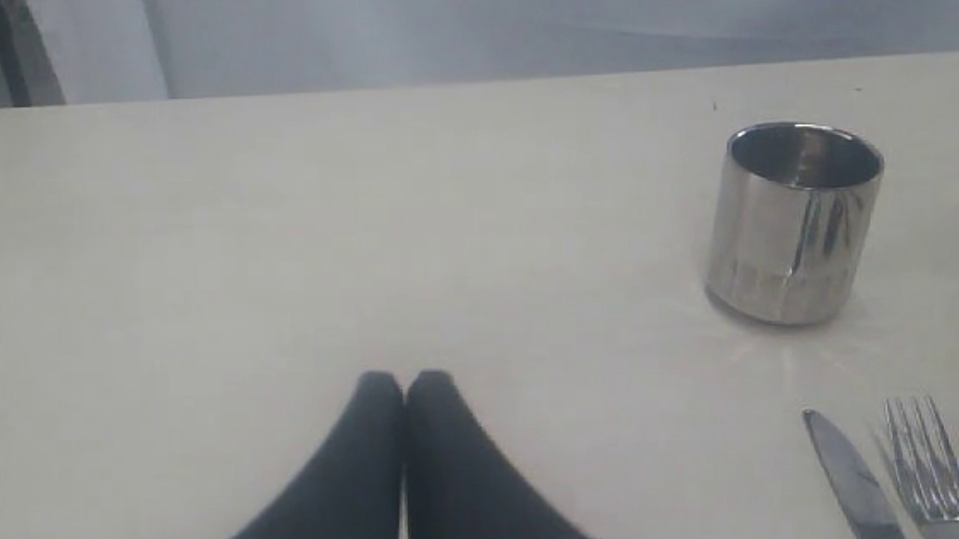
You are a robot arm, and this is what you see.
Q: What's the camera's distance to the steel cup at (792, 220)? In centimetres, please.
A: 37.5 cm
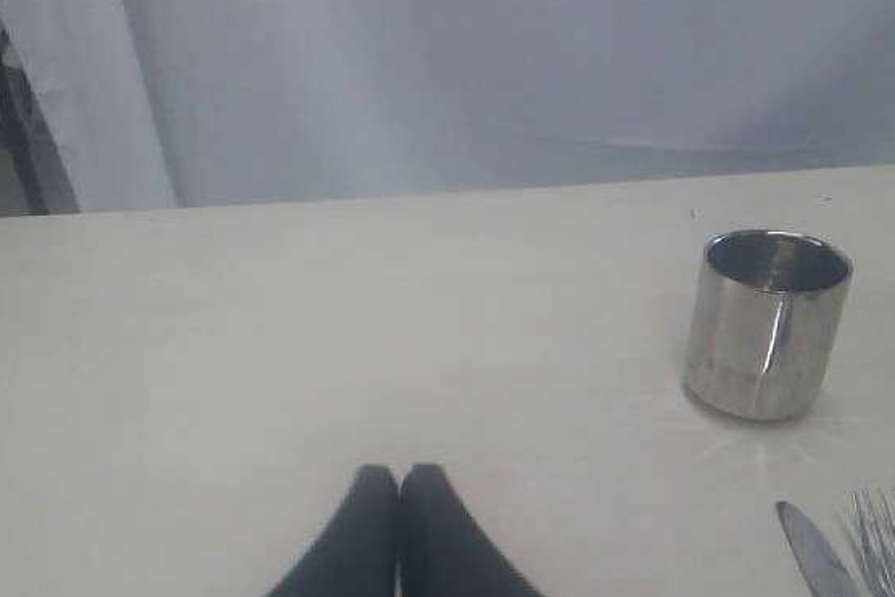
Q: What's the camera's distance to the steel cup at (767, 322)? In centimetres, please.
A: 37.6 cm
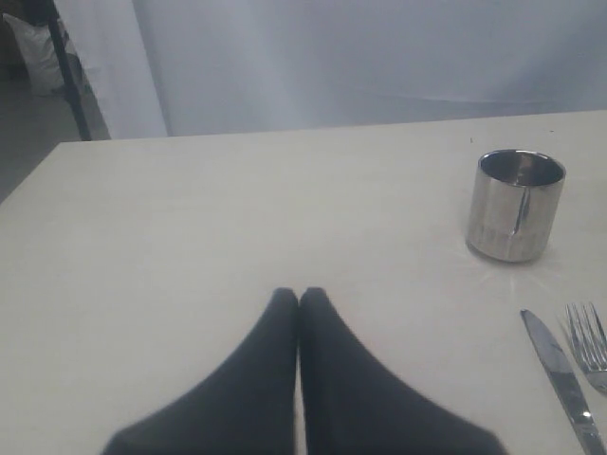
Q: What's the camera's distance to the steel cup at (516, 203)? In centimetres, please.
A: 37.6 cm
